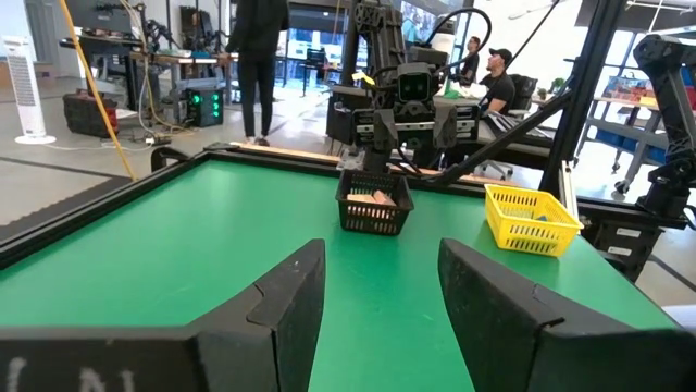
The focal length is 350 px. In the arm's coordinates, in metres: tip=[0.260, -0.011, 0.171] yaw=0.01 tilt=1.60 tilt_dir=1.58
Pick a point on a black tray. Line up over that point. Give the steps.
Black tray: at (359, 219)
Spot straight below the gripper: below the image
Gap right in the image ≈ 0.016 m
Gap up in the image ≈ 0.371 m
Image right, in the arm's axes = (cos(yaw), sin(yaw)) = (cos(0.01), sin(0.01)) = (1.000, 0.010)
Image up, in the arm's axes = (-sin(yaw), cos(yaw)) = (-0.010, 1.000)
Move = gap right * image right + gap up * image up = 0.016 * (1.000, 0.010) + 0.371 * (-0.010, 1.000) = (0.012, 0.371) m
New position = tip + move = (0.260, -0.011) + (0.012, 0.371) = (0.272, 0.360) m
Length of the move = sqrt(0.012^2 + 0.371^2) = 0.371 m
Lined up to begin with (within 0.02 m)? 0.371 >= 0.02, so no
